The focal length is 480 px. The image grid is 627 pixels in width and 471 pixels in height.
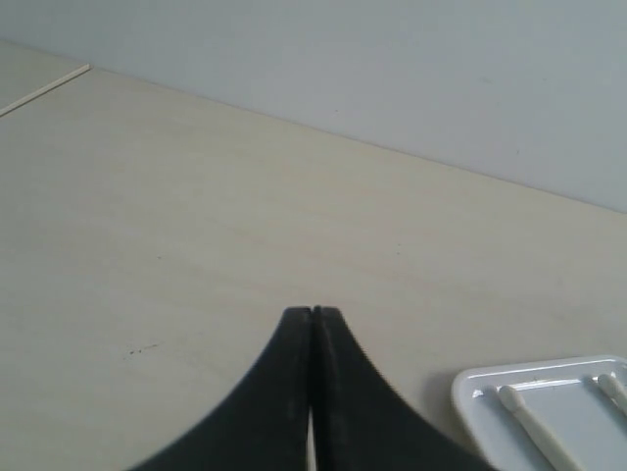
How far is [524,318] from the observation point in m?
0.435

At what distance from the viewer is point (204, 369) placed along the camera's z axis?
31.8 centimetres

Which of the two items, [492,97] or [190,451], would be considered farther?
[492,97]

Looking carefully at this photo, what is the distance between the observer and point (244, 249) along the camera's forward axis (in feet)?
1.402

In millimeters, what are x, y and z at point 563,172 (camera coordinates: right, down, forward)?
(336, -55, 648)

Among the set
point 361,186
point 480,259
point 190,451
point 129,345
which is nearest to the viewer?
point 190,451

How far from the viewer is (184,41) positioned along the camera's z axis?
63.5 centimetres

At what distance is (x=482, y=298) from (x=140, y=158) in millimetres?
372

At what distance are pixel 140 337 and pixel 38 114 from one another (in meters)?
0.347

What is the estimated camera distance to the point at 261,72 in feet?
2.103

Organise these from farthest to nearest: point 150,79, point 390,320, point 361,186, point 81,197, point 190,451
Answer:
point 150,79 > point 361,186 > point 81,197 > point 390,320 > point 190,451

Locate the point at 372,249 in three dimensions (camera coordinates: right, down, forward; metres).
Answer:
(0.060, 0.035, 0.470)

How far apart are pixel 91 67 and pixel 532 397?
2.188 feet

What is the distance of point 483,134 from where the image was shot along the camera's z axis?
25.04 inches

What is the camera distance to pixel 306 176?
1.845ft

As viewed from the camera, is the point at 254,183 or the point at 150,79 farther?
the point at 150,79

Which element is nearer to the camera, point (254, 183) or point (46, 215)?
point (46, 215)

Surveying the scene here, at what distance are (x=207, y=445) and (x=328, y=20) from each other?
0.585 m

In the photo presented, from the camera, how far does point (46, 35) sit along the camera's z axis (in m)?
0.671

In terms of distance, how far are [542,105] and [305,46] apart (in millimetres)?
302

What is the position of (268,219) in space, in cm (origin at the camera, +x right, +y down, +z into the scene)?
(-4.2, 0.5, 47.5)

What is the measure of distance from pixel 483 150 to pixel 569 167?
11.2 centimetres

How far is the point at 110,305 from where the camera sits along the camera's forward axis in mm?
345
